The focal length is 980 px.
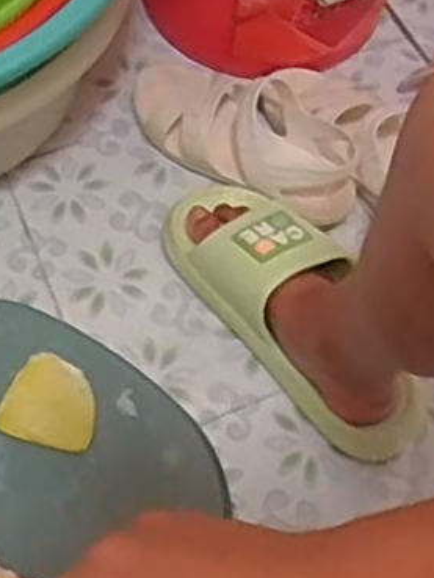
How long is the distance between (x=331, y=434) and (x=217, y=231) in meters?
0.193

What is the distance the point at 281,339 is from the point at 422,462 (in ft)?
0.493

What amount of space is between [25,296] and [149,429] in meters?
0.373

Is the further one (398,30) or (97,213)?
(398,30)

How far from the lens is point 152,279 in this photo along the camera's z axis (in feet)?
2.922

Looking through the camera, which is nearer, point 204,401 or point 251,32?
point 204,401

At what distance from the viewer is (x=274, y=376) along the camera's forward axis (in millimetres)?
849

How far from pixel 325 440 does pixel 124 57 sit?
45.8 cm

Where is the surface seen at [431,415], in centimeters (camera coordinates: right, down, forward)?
(17.9, 10.4, 84.6)

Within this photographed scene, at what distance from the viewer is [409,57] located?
105.0cm

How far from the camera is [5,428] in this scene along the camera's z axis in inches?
20.87

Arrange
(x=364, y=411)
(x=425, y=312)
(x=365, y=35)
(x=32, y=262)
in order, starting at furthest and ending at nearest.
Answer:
(x=365, y=35) > (x=32, y=262) > (x=364, y=411) > (x=425, y=312)

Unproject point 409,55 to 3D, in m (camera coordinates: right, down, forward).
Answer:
(0.211, -0.254, 1.051)

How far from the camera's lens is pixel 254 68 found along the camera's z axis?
1008 millimetres

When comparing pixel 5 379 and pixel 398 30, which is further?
pixel 398 30

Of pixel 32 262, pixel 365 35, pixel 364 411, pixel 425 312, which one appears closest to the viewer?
pixel 425 312

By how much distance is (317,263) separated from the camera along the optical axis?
819mm

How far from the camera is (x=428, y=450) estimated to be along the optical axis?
2.728ft

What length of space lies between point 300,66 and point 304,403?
0.361m

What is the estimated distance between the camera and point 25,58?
743 millimetres

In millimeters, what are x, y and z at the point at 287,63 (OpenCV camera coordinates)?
(73, -232, 989)

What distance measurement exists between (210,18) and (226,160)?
0.488 feet

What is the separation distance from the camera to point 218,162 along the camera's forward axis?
925mm
